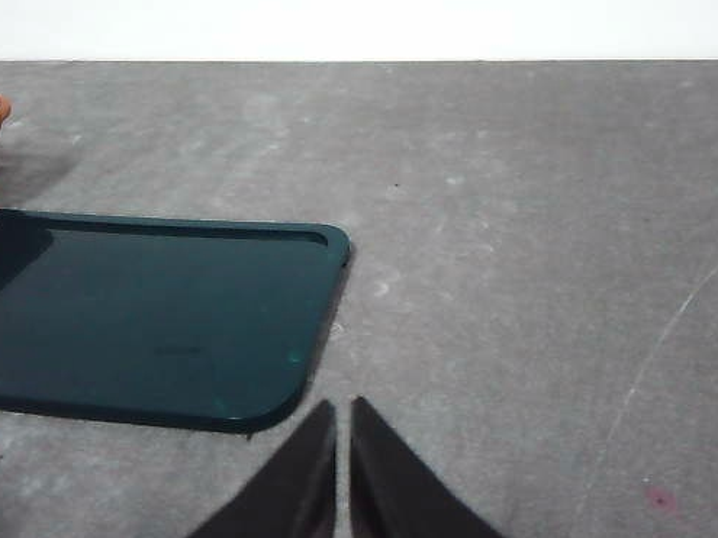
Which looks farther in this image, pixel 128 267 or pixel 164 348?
pixel 128 267

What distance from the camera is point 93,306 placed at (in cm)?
35.1

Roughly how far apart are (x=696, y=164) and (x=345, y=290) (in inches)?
10.92

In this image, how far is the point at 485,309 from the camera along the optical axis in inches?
13.35

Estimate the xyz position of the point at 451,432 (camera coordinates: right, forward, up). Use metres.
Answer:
(0.038, 0.272, -0.068)

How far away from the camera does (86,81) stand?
69.4cm

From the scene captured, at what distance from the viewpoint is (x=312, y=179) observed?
47.6 centimetres

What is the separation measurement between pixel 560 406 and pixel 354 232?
0.175 m

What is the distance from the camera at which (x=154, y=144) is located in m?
0.543

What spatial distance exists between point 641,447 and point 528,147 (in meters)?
0.289

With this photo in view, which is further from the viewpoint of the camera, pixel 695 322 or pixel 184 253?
pixel 184 253

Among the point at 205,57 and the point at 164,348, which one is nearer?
the point at 164,348

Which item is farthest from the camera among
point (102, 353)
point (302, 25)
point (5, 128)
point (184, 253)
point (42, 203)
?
point (302, 25)

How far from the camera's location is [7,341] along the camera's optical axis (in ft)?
1.081

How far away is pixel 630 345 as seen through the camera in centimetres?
31.2

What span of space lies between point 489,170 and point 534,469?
0.868 ft

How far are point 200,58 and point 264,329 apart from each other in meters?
0.503

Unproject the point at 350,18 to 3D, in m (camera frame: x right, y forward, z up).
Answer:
(-0.009, 0.681, 0.262)

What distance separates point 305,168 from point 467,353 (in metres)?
0.231

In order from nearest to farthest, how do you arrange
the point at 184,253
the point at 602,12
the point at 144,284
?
the point at 144,284 < the point at 184,253 < the point at 602,12

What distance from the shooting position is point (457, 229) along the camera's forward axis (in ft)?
1.336

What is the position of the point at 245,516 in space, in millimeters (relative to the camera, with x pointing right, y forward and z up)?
(-14, 81, -31)

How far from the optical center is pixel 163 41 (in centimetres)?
72.8
